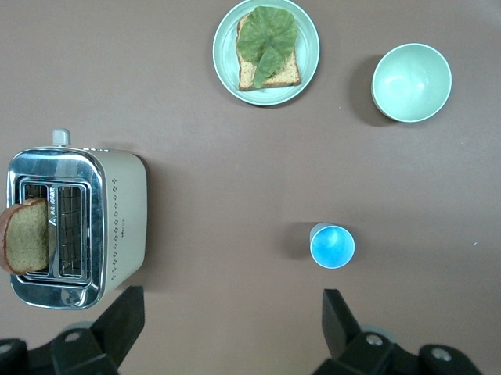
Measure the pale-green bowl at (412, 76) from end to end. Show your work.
True span ~ 13.5 cm
Edges: (372, 82), (451, 82)
Apparent span = 451 - 372 = 79 px
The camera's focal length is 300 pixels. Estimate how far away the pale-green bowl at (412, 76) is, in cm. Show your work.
Depth = focal length * true span / apparent span = 300 * 13.5 / 79 = 51.3 cm
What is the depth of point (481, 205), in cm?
59.3
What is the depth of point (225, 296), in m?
0.638
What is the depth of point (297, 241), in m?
0.619
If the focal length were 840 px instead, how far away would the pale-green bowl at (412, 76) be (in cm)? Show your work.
Depth = focal length * true span / apparent span = 840 * 13.5 / 79 = 143.5 cm
